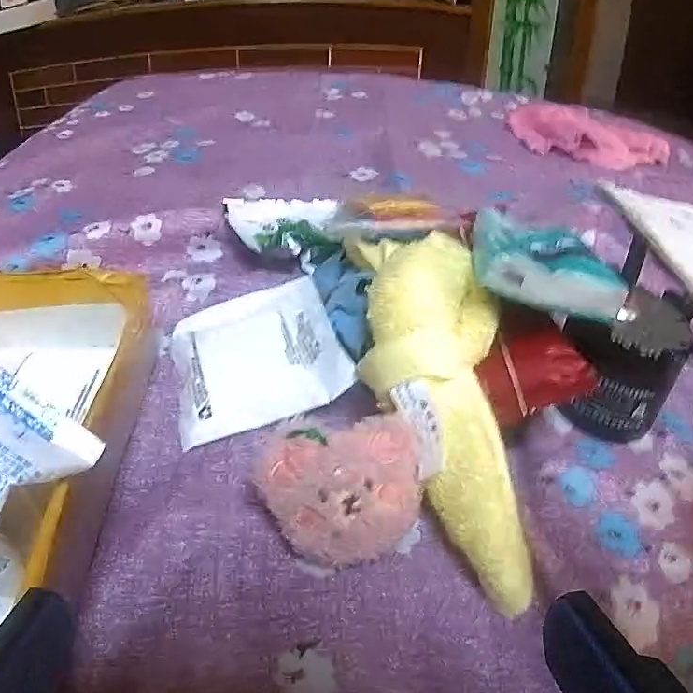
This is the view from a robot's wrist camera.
(1) In camera-relative terms, what left/right, up/down and forward/back movement carries the white packet at (261,361) to the position of the red pouch at (541,366)? Use inches.
Solution: 4.4 inches to the right, 0.2 inches down, 1.7 inches back
(2) Is the pink plush bear too wide to grasp if the fingers open to 5.1 inches? Yes or no?
Solution: no
(3) For the teal tissue pack to end up at the pink plush bear, does it shift right or left?
Solution: left
